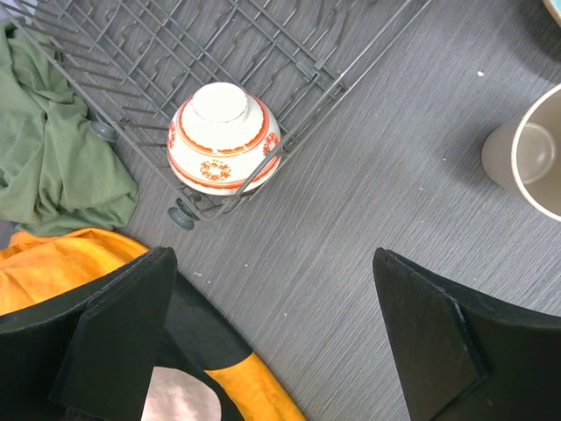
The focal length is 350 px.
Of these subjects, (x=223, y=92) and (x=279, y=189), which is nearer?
(x=223, y=92)

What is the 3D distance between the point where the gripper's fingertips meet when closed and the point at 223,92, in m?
0.197

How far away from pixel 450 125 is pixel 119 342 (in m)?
0.328

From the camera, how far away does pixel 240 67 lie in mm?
374

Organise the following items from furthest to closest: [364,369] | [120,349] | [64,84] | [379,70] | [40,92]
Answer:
[64,84]
[40,92]
[364,369]
[379,70]
[120,349]

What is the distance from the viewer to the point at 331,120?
0.355 m

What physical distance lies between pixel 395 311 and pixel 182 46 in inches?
14.77

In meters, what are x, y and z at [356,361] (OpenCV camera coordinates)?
(0.084, 0.167, 0.382)

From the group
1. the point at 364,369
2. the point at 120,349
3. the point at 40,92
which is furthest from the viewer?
the point at 40,92

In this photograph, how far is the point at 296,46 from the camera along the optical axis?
354 mm

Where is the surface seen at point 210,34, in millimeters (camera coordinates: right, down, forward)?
(-78, -196, 377)

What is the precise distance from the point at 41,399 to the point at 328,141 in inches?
12.83

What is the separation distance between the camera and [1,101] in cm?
40.8

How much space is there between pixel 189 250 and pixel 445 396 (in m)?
0.373

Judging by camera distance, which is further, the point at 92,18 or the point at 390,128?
the point at 92,18

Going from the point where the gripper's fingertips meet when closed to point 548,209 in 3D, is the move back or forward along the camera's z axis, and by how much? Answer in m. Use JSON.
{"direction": "forward", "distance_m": 0.066}

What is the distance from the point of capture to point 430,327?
9.4 cm

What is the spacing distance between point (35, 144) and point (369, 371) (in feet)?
1.515

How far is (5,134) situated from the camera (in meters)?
0.409

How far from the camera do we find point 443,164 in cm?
32.9

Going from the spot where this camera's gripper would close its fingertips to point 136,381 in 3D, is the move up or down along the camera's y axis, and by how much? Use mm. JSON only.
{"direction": "down", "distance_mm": 35}

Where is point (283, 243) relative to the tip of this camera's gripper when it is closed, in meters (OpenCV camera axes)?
(0.006, 0.017, 0.239)

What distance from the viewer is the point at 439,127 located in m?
0.326

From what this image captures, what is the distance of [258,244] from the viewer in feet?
1.304

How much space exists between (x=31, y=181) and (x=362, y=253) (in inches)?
14.97

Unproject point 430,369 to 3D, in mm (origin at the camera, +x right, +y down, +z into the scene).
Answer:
(41, 44, 95)

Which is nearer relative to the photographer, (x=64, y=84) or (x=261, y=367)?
(x=261, y=367)
